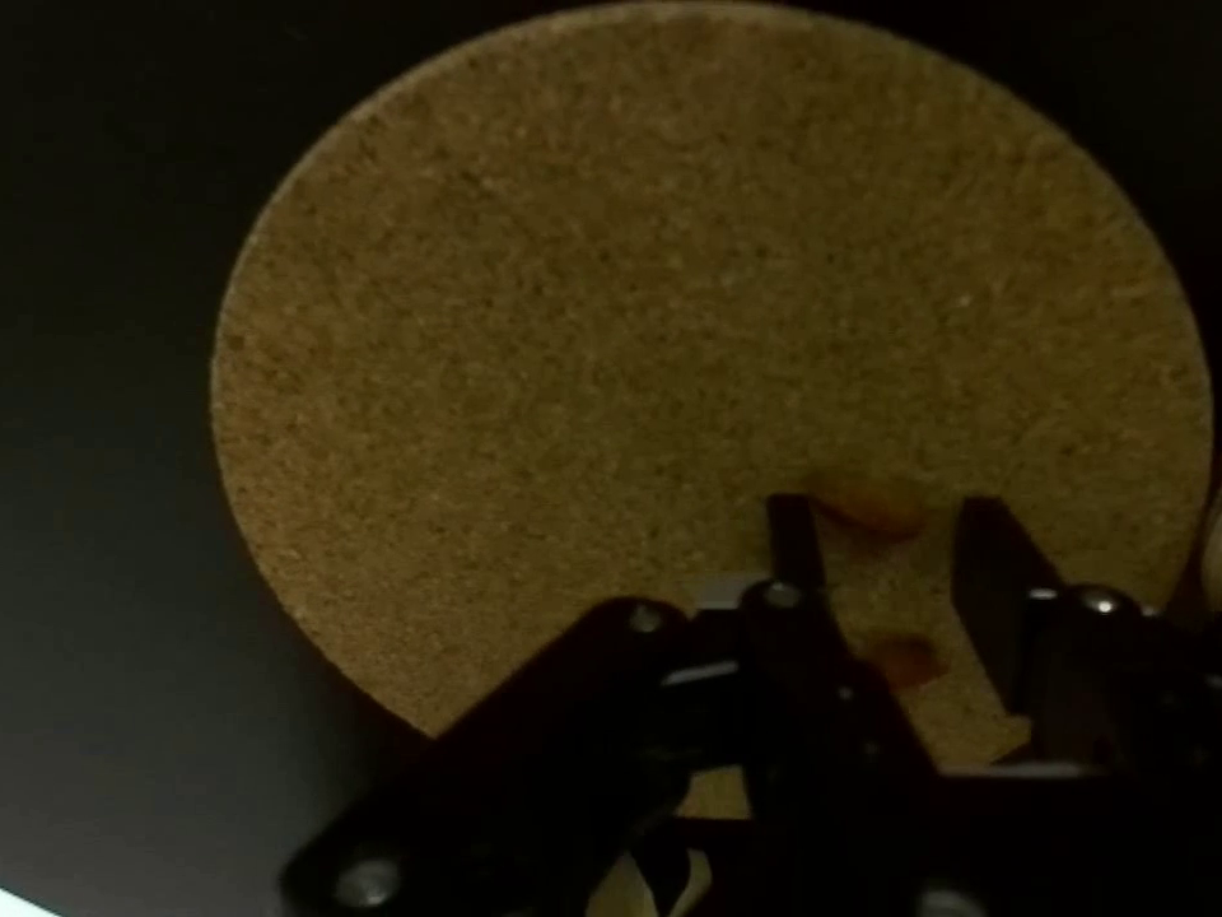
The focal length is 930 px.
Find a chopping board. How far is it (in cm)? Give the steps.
Location: (603, 319)
Edges: (212, 424), (1161, 254)
Size in the image = sqrt((1161 - 212)^2 + (424 - 254)^2) = 964 px
Physical size ≈ 15.9 cm
Depth = focal length * physical size / size in the image = 930 * 15.9 / 964 = 15.3 cm
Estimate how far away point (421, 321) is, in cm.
15.2
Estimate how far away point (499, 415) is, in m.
0.16
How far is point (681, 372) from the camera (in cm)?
15.4
